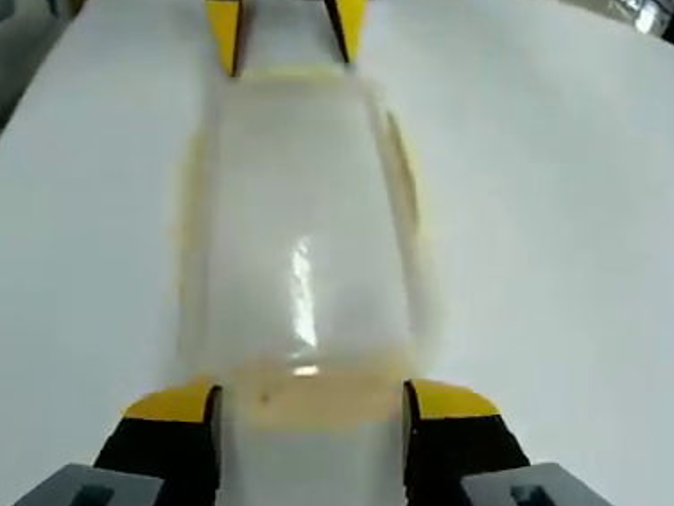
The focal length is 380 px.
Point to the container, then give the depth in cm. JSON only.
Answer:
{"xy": [298, 228], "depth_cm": 18.3}

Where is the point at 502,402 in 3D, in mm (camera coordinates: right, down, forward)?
(76, 70, 154)

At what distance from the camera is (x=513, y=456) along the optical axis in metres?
0.073

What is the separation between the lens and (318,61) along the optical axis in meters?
0.243

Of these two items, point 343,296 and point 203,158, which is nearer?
point 343,296

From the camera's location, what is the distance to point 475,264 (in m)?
0.184

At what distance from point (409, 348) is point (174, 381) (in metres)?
0.102

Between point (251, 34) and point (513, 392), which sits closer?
point (513, 392)

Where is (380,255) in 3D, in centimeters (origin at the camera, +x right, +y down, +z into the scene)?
(2.1, 0.1, 18.1)

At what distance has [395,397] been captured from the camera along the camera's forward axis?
15.2 cm

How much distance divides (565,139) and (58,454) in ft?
1.187

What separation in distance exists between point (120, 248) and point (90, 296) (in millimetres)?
30

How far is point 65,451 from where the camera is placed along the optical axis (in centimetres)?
12.2

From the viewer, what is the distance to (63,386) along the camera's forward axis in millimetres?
135

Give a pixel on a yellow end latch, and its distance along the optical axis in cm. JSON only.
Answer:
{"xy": [311, 393], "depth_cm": 15.0}

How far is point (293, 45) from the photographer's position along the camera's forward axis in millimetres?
250

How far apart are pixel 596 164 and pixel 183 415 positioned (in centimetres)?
29.1

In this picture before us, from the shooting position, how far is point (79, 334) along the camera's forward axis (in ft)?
0.481
